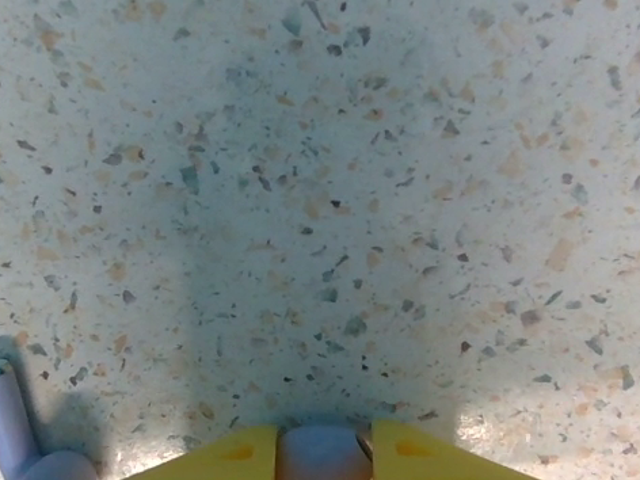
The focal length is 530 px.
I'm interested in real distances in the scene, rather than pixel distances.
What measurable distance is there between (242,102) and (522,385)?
0.07 meters

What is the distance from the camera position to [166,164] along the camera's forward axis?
0.08 metres

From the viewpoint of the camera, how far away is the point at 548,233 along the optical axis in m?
0.09

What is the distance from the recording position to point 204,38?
0.08m

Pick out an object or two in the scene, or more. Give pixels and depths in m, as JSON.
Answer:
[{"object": "table", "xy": [354, 128], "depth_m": 0.081}]

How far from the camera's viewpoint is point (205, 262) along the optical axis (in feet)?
0.28

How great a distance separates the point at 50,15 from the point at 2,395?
0.197 feet

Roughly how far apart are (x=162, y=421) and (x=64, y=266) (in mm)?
31

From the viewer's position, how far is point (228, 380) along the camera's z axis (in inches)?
3.55

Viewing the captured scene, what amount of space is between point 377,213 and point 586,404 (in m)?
0.05

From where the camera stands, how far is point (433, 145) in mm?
82

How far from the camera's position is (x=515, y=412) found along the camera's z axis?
9.2 centimetres

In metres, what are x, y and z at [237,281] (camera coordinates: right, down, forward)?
(-0.013, 0.007, 0.086)

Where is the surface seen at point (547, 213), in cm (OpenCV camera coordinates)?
(3.6, -0.4, 8.4)

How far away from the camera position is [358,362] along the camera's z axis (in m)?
0.09
